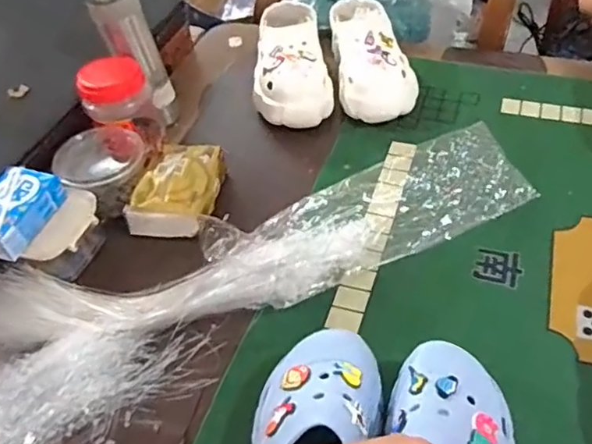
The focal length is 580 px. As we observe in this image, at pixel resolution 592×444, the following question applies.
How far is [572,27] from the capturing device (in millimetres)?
1166

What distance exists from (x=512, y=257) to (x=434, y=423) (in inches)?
11.62

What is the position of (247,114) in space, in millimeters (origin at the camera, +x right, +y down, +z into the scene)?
(-76, -175, 955)

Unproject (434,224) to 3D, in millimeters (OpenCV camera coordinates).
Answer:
(176, 3, 723)

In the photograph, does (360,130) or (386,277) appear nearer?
(386,277)

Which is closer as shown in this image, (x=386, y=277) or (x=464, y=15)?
(x=386, y=277)

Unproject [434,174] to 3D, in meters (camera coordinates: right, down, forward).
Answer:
(0.186, -0.064, 0.767)

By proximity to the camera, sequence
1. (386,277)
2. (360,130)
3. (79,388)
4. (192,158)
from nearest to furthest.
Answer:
(79,388)
(386,277)
(192,158)
(360,130)

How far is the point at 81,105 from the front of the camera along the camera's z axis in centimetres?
81.9

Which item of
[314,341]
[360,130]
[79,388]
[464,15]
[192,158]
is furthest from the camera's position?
[464,15]

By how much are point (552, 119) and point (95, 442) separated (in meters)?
0.752

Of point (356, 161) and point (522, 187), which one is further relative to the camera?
point (356, 161)

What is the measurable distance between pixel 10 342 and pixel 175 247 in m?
0.209

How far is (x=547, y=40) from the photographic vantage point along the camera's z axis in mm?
1222

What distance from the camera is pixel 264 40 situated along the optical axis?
938mm

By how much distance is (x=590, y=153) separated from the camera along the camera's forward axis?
0.802 m

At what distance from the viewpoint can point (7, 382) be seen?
63.0 centimetres

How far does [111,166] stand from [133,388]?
0.920 ft

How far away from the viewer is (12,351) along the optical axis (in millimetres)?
661

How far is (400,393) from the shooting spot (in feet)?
1.682

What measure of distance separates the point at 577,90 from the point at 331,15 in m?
0.428

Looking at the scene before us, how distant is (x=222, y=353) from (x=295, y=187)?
262mm

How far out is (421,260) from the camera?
0.706 m
